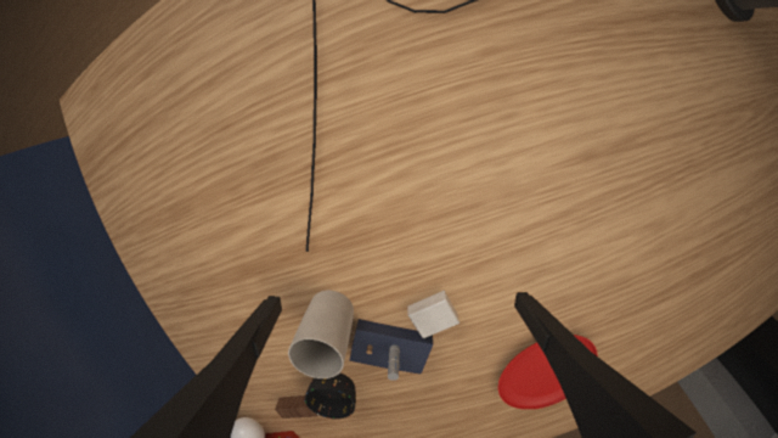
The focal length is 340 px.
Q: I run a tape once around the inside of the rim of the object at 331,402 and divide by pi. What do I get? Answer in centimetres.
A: 6 centimetres
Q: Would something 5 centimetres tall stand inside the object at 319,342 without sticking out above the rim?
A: yes
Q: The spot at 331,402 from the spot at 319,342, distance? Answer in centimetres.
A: 14 centimetres
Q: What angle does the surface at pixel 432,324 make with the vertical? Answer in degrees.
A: 90 degrees
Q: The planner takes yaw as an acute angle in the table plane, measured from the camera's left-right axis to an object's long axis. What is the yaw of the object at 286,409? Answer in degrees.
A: 18 degrees
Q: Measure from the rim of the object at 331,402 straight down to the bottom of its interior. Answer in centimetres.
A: 3 centimetres
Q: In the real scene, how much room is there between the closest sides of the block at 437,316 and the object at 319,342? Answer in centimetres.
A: 6 centimetres
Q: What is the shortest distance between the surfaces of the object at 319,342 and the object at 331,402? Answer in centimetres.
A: 7 centimetres
